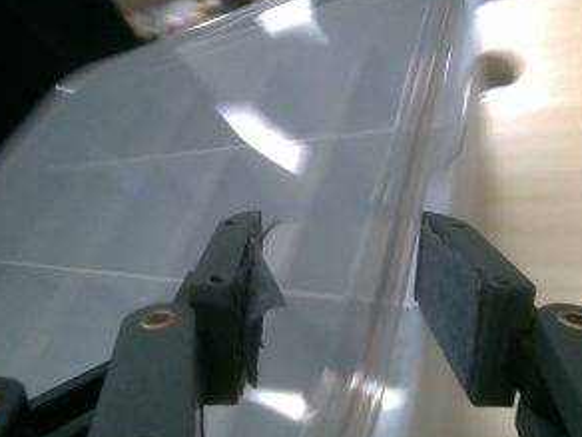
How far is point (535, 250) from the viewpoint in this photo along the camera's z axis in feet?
0.647

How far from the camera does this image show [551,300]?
18.2 cm

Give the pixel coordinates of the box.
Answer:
[178, 176]

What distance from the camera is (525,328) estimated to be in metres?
0.071

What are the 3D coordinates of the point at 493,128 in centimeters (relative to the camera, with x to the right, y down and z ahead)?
(11.8, -5.3, 25.0)

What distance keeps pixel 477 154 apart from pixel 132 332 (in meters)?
0.225

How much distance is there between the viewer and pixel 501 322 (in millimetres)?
71

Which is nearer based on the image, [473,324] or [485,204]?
[473,324]

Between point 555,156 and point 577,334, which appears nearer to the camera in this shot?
point 577,334

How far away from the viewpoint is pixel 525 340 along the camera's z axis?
0.070m

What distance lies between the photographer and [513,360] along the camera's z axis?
71 millimetres

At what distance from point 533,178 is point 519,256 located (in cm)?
4.8

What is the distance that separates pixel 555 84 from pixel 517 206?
0.309ft

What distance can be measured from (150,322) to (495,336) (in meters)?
0.057

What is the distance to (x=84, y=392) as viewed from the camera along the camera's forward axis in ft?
0.214

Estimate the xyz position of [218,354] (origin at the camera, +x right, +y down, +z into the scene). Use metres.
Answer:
(-0.013, 0.024, 0.076)

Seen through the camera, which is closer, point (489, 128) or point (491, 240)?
point (491, 240)

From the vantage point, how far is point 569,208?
0.667 feet
